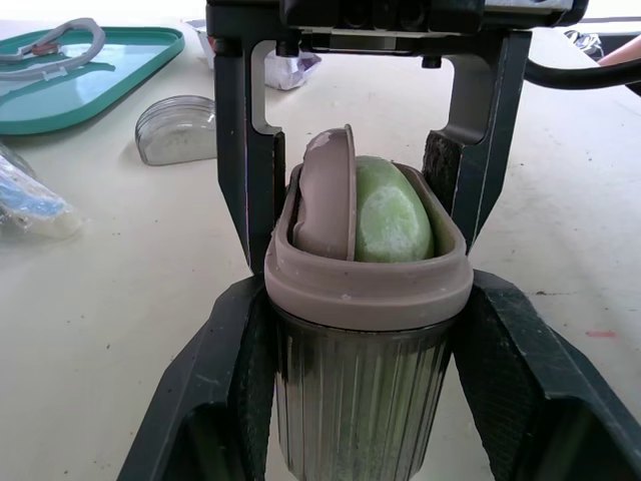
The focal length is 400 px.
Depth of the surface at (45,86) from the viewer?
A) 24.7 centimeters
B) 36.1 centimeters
B
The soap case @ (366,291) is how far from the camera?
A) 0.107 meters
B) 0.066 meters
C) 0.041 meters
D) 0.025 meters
B
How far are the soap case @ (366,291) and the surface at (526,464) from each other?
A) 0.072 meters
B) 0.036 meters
B
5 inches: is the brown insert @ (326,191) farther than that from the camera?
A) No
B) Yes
A
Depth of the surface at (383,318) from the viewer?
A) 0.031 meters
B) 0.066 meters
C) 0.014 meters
B
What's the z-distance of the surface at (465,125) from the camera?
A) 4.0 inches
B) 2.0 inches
A
